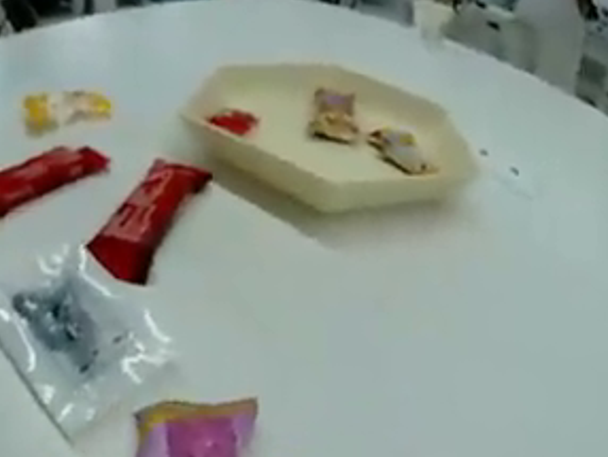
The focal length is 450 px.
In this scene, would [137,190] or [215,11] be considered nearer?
[137,190]

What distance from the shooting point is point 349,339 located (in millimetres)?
191

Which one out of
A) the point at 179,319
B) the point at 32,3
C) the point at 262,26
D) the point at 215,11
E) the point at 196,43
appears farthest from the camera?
the point at 32,3

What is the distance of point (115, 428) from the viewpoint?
0.443 feet

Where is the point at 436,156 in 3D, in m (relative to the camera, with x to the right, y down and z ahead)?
(0.104, -0.055, 0.335)

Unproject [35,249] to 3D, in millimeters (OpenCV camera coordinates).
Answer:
(-134, 9, 197)

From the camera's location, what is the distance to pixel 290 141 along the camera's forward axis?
32.6cm

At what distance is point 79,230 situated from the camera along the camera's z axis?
216 mm

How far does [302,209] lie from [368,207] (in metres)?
0.04

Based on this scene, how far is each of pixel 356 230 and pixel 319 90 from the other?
6.54 inches

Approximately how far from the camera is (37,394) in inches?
5.35

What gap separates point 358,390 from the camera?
0.560 feet

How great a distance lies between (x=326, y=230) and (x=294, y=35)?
497 millimetres

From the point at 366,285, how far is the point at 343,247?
2.9 centimetres

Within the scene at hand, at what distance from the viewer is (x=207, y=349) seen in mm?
172

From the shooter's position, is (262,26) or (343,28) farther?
(343,28)

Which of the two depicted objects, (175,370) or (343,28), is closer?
(175,370)

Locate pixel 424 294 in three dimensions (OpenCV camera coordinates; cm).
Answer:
(6.2, 3.2, 22.4)

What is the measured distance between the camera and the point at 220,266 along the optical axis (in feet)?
0.70

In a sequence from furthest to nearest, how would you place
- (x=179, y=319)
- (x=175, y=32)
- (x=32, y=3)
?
(x=32, y=3), (x=175, y=32), (x=179, y=319)

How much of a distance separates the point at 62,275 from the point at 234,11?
0.74m

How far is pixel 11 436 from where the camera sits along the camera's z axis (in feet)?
0.40

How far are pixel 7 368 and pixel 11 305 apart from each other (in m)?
0.03
